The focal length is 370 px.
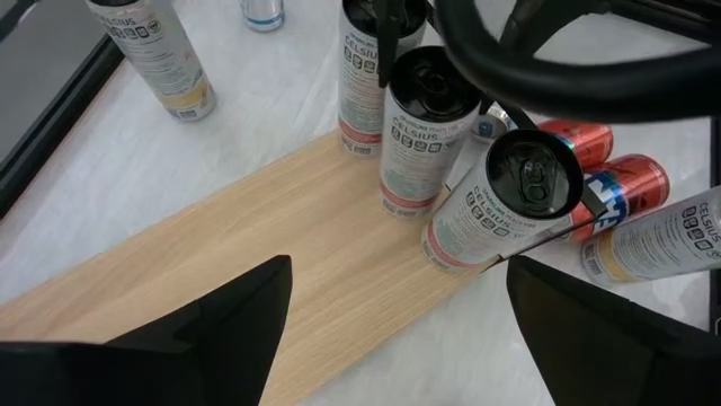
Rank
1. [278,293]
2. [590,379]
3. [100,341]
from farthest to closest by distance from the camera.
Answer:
[100,341]
[278,293]
[590,379]

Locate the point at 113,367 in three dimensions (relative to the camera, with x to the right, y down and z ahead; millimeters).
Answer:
(-29, 18, 42)

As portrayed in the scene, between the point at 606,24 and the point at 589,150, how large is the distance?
10.87 inches

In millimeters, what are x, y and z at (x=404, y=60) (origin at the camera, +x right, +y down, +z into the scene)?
(24, -86, 215)

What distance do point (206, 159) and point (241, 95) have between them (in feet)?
0.30

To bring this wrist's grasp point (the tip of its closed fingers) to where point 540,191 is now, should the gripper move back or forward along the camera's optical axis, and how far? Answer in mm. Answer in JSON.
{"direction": "forward", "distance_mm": 87}

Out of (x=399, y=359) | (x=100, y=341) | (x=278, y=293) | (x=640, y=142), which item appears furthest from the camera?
(x=640, y=142)

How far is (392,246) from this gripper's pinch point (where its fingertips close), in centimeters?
22.5

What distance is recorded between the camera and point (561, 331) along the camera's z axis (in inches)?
3.18

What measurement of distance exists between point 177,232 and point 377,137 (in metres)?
0.20

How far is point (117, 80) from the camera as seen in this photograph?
42.4cm

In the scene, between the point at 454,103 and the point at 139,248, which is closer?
the point at 454,103

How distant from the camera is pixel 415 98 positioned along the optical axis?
8.16 inches

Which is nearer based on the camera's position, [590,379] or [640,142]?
[590,379]

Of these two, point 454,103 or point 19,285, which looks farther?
point 19,285

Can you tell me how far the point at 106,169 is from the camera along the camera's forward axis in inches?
15.23

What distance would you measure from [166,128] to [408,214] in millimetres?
290

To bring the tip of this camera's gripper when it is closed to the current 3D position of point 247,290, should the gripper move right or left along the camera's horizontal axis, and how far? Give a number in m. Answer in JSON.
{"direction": "left", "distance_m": 0.036}

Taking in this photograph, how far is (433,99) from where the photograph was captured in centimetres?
20.7

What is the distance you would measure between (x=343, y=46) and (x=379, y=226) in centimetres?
16.0

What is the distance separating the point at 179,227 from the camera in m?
0.33

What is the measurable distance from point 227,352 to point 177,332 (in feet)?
0.04

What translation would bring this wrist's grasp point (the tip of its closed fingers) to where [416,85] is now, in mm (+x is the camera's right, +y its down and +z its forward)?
(20, -89, 101)

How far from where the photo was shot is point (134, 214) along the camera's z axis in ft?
1.23

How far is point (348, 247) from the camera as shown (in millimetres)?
330

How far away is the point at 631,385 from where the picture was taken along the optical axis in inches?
2.48

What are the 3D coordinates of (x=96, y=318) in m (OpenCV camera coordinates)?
(-0.218, 0.091, 0.294)
